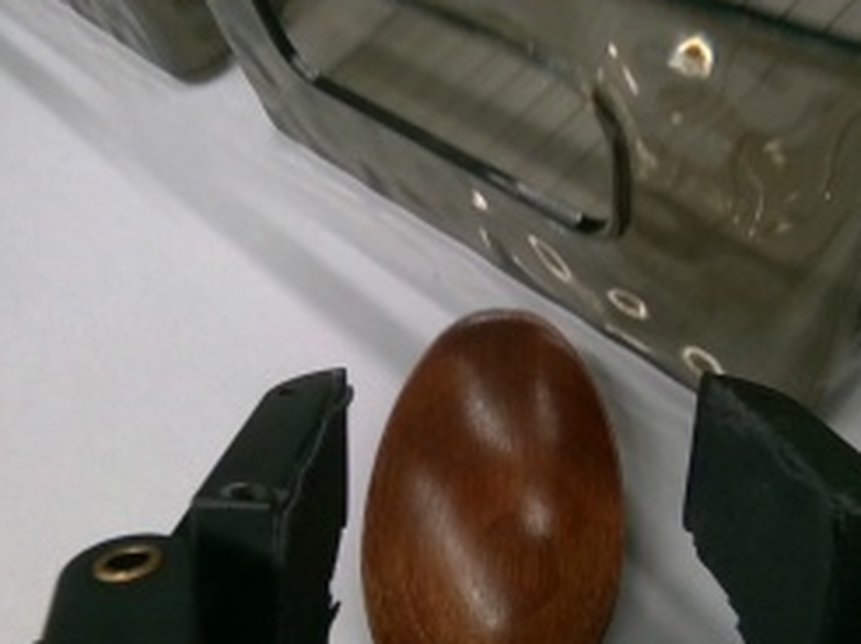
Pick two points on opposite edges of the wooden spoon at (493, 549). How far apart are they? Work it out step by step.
Actual span: about 4.0 cm
Opposite edges: (362, 549), (624, 549)
Span in the image = 624 - 362 = 262 px
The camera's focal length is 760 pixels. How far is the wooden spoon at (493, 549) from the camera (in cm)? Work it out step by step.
Distance = focal length * actual span / span in the image = 760 * 4.0 / 262 = 11.6 cm
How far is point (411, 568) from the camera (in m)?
0.114
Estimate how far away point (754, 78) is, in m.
0.073
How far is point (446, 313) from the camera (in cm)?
15.2
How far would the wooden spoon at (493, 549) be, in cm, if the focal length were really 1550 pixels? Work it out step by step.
Distance = focal length * actual span / span in the image = 1550 * 4.0 / 262 = 23.7 cm
